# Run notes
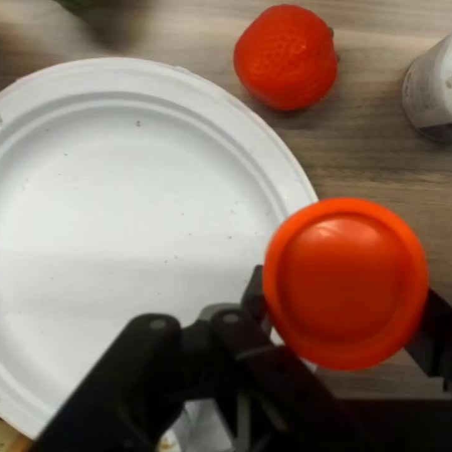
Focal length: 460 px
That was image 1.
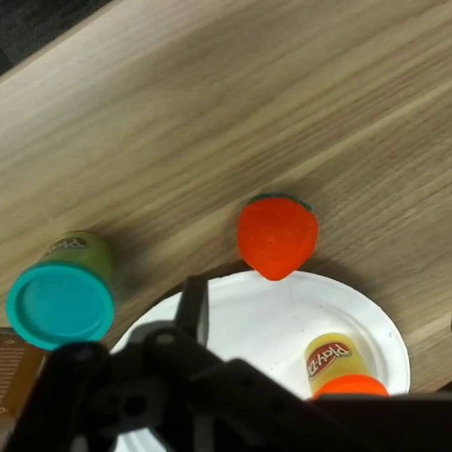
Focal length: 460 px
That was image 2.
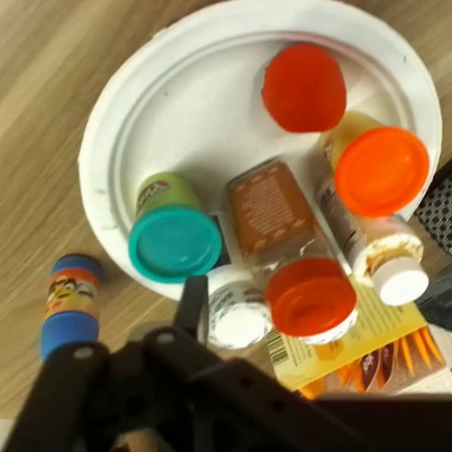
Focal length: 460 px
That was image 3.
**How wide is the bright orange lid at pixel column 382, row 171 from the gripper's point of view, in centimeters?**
Something like 4.9 centimetres.

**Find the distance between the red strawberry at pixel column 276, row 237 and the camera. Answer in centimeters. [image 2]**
Roughly 24.2 centimetres from the viewpoint.

